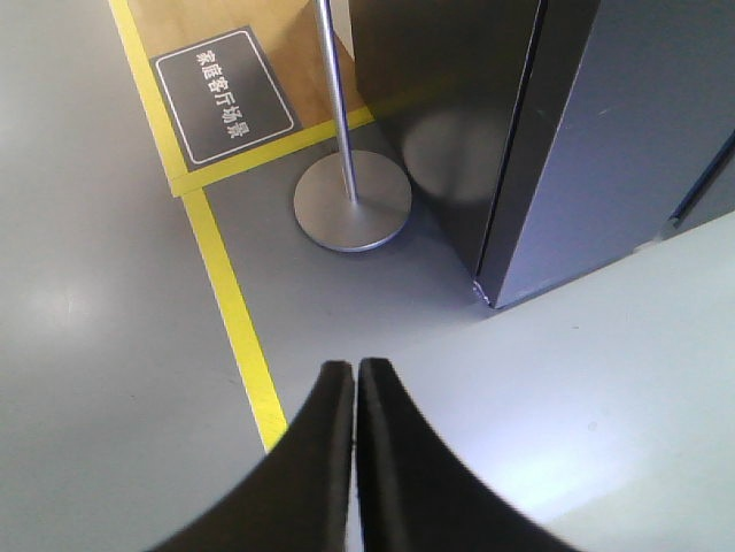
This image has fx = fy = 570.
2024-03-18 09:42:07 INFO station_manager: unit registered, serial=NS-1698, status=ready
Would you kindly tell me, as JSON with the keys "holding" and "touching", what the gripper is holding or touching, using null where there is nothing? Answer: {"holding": null, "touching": null}
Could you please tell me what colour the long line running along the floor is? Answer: The long line on the floor is yellow.
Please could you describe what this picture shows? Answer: The picture looks down at a shiny grey floor marked with yellow lines, with a metal pole on a round base, a dark sign with Chinese writing and tall dark panels near the top, and a dark gripper at the bottom edge.
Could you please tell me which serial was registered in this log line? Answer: The registered serial is NS-1698.
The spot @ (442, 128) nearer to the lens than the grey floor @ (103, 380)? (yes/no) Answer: Yes
